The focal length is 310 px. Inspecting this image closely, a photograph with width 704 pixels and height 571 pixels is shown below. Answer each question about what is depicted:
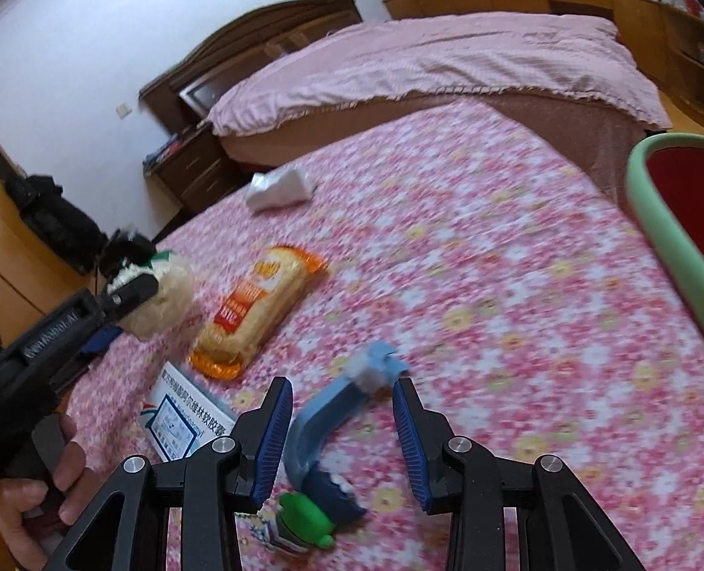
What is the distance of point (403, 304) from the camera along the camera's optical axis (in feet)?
0.513

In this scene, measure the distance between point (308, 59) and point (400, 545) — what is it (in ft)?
6.733

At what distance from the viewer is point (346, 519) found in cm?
9.3

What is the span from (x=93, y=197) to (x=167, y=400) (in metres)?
1.989

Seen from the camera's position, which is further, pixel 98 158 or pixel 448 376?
pixel 98 158

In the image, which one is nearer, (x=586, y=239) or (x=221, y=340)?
(x=586, y=239)

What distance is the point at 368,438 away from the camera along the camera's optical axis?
4.75 inches

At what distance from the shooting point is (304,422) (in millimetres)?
119

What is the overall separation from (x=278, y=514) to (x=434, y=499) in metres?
0.073

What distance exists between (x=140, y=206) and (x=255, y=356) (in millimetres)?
2005

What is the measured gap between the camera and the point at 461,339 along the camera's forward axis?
0.433 feet

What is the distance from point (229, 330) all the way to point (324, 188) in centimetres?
15.5

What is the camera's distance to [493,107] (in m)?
0.552

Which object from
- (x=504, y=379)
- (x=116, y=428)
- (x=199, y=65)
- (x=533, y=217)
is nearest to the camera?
(x=504, y=379)

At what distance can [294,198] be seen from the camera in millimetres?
262

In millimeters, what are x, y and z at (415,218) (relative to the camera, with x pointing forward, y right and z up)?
(193, 40, 43)

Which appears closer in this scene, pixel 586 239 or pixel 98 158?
pixel 586 239

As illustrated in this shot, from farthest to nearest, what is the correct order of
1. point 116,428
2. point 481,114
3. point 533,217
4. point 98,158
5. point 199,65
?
point 199,65 > point 98,158 > point 481,114 > point 116,428 > point 533,217

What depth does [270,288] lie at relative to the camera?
177mm

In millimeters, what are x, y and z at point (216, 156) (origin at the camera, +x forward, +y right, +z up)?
(1564, -772, 757)

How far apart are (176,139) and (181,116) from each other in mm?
199

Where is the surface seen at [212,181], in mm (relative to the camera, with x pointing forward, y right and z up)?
(1610, -800, 619)

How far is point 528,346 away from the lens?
117mm
